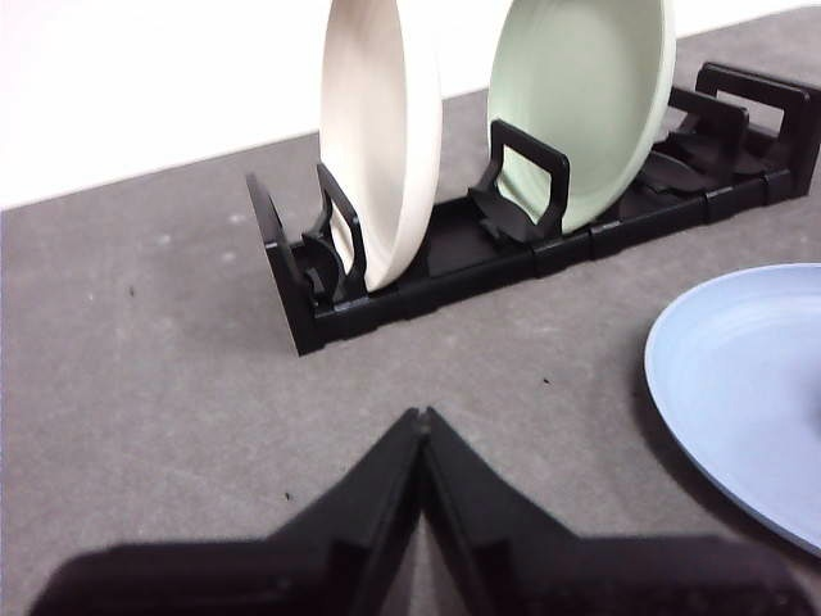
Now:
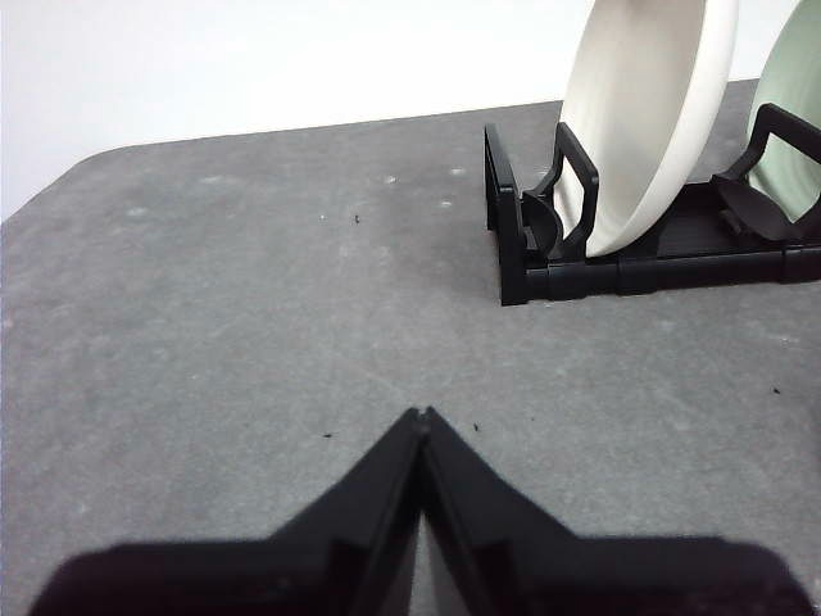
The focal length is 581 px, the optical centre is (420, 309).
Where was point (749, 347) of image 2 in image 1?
[520, 344]
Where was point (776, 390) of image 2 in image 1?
[546, 380]
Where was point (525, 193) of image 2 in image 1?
[303, 234]
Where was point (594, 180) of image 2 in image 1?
[354, 220]
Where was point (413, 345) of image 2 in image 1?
[212, 423]
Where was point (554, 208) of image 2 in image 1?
[334, 245]
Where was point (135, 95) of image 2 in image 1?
out of view
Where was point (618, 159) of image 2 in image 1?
[379, 190]
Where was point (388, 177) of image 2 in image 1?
[161, 237]
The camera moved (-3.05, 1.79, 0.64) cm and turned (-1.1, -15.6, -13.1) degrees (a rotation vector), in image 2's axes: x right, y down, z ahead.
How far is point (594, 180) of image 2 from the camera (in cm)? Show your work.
Match in image 1: (354, 220)
Lens distortion: small
Corrected for the turn = (354, 220) rotated by (1.1, 15.6, 13.1) degrees = (536, 213)
Disparity in x = 536 − 594 = -58 px
Pixels from centre = 536 − 420 = 116 px
Depth = (focal length × move right − pixels from centre × move ahead) ÷ disparity = (581 × (-3.05) − 116 × 0.64) ÷ (-58) = (-1772.05 − 74.24) ÷ (-58) = -1846.29 ÷ (-58) = 31.8 cm
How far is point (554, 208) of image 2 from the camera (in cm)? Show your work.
Match in image 1: (334, 245)
Lens distortion: small
Corrected for the turn = (334, 245) rotated by (1.1, 15.6, 13.1) degrees = (510, 234)
Disparity in x = 510 − 554 = -44 px
Pixels from centre = 510 − 420 = 90 px
Depth = (focal length × move right − pixels from centre × move ahead) ÷ disparity = (581 × (-3.05) − 90 × 0.64) ÷ (-44) = (-1772.05 − 57.6) ÷ (-44) = -1829.65 ÷ (-44) = 41.6 cm
